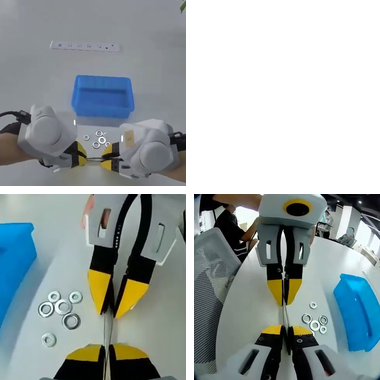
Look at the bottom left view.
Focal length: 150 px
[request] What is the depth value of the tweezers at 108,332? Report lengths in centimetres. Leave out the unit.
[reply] 14.3
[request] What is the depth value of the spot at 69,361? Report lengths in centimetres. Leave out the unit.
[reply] 8.3
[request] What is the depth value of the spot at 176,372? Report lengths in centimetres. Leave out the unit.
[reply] 11.2
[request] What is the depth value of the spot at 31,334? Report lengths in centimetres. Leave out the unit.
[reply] 14.1
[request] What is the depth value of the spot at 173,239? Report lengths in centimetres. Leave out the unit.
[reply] 10.7
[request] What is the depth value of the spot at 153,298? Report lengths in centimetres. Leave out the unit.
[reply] 16.4
